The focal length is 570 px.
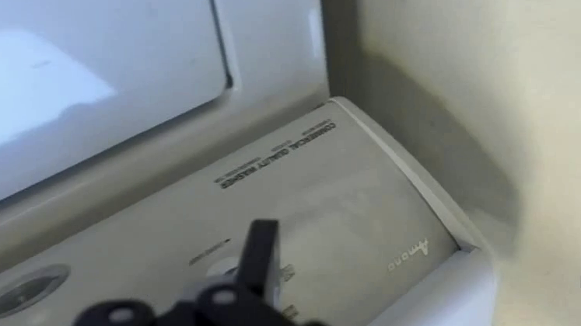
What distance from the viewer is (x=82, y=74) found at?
0.339m

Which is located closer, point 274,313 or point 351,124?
point 274,313

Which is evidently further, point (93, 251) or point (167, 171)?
point (167, 171)

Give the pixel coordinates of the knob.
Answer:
(218,270)

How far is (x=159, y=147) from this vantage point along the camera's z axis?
1.278 ft

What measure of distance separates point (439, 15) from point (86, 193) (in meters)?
0.279

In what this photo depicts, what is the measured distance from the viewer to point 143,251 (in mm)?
345

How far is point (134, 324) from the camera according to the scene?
105 millimetres

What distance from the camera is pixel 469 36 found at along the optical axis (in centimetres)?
41.1

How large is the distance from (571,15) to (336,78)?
25.6cm

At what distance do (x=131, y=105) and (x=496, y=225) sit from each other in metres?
0.312

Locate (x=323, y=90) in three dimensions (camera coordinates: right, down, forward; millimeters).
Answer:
(27, -59, 463)

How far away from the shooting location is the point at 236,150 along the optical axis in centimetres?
40.1

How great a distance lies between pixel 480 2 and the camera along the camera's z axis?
390mm

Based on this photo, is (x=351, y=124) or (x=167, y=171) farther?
(x=351, y=124)

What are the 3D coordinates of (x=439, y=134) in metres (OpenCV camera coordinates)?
(0.129, -0.024, 0.486)

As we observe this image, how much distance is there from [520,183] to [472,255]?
0.295 ft

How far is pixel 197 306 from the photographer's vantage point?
0.368ft
